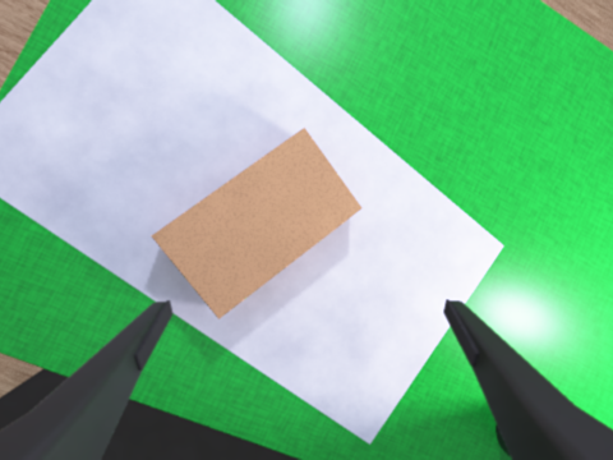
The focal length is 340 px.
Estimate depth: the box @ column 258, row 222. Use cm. 33.4 cm, roughly.
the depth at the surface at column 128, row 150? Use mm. Roughly 362 mm.
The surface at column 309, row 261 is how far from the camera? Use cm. That's 39.0 cm.
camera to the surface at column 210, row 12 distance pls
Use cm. Depth: 37.1 cm.
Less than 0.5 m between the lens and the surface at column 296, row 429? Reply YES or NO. YES.
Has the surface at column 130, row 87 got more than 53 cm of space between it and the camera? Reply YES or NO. NO.
